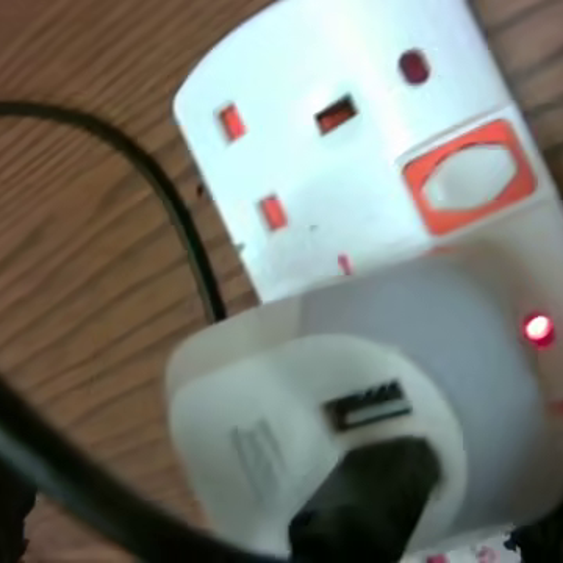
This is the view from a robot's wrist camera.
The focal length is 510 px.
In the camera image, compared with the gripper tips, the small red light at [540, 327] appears higher.
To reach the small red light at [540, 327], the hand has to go right.
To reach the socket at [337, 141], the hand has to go right.
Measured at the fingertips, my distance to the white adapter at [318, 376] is 3 centimetres.
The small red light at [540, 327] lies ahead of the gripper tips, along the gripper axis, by 1 centimetre.
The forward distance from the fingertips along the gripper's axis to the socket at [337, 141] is 3 centimetres.
